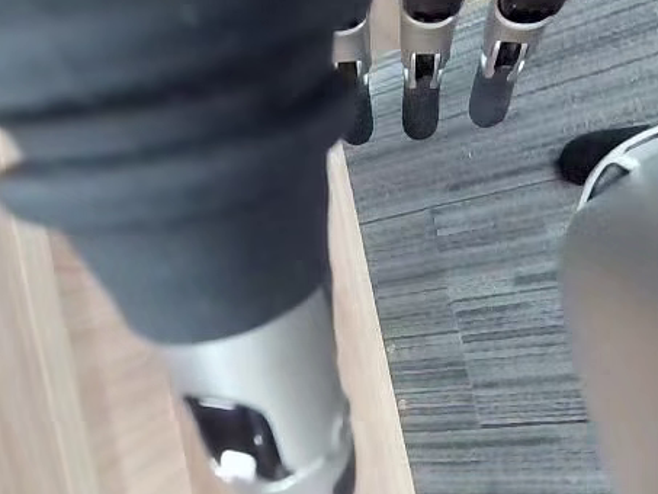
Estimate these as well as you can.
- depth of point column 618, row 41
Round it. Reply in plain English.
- The range from the camera to point column 618, row 41 is 51 centimetres.
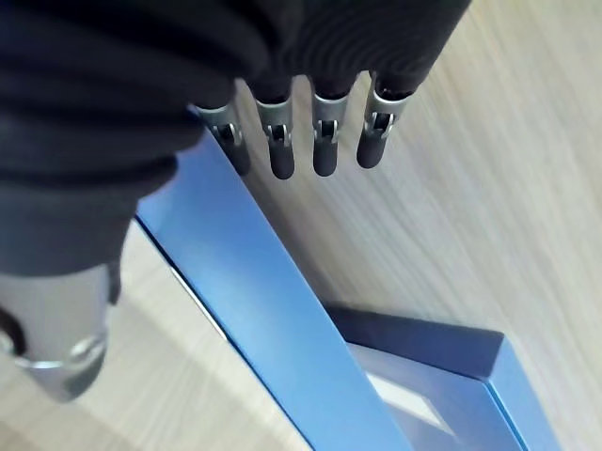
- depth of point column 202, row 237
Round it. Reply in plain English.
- The range from the camera to point column 202, row 237 is 16 centimetres.
